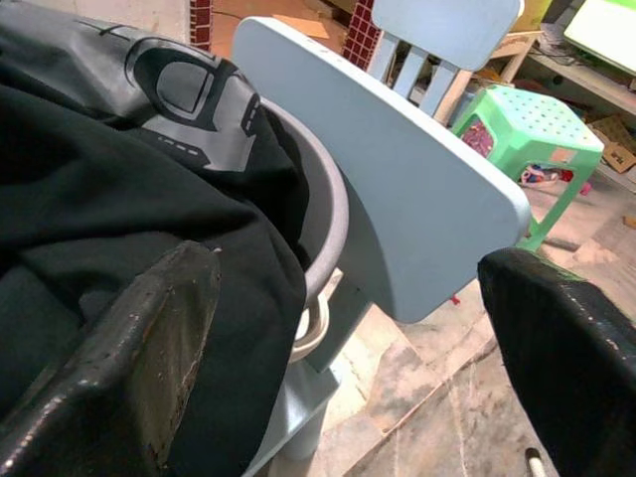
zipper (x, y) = not in view
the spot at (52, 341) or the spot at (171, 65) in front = the spot at (52, 341)
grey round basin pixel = (327, 224)
